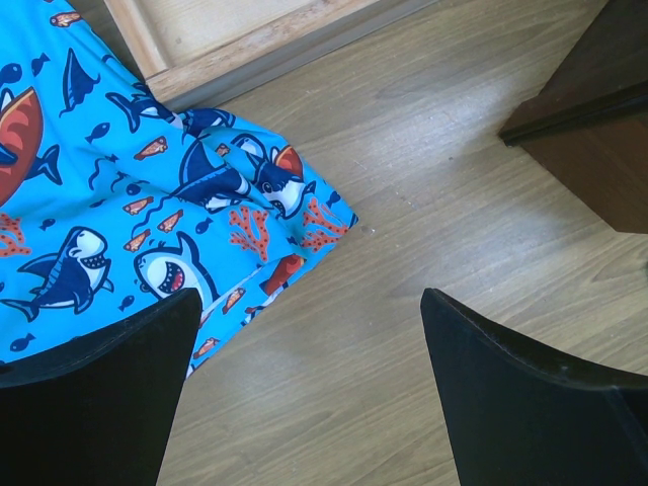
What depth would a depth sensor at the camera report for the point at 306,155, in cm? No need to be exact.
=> about 31 centimeters
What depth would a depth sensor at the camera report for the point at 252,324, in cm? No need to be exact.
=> about 31 centimeters
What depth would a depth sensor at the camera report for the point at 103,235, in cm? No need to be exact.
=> about 30 centimeters
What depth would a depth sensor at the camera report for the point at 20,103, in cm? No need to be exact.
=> about 25 centimeters
